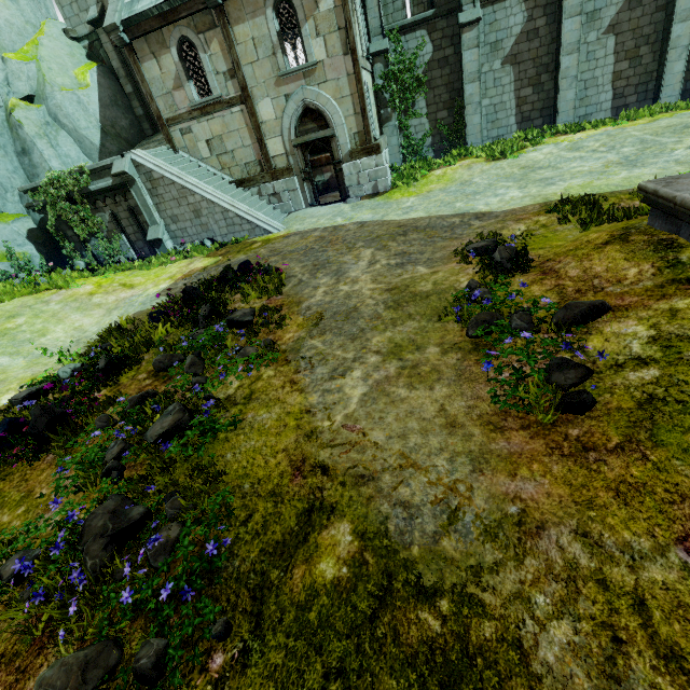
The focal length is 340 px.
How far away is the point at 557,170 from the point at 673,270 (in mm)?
8715

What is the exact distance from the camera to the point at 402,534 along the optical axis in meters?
2.83

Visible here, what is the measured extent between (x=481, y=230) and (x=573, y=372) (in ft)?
19.7

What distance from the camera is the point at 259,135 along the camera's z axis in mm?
13805

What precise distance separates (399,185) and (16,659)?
15.5 m

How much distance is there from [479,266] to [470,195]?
5708mm

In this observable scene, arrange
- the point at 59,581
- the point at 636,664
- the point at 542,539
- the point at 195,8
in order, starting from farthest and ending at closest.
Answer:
the point at 195,8
the point at 59,581
the point at 542,539
the point at 636,664

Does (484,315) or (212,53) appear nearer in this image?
(484,315)

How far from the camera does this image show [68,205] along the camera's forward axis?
45.8 feet

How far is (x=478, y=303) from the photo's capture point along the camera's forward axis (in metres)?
5.51

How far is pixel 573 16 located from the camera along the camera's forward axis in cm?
1328

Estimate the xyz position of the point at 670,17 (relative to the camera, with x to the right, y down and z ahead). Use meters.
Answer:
(12.17, -12.26, 12.92)

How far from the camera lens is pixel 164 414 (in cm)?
471

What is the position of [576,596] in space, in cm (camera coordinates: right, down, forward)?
(150, 163, 224)

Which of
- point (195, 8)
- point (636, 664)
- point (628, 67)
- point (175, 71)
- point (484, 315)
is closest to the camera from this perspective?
point (636, 664)

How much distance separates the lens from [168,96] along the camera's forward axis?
13.7 metres

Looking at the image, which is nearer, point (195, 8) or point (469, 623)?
point (469, 623)

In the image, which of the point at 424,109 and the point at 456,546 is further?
the point at 424,109

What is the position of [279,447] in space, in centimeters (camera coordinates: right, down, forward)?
(-75, 118, 395)

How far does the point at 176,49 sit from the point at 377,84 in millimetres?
8130

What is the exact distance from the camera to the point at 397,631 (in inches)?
91.2

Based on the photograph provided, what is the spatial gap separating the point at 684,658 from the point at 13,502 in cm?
637

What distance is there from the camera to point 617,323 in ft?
12.8
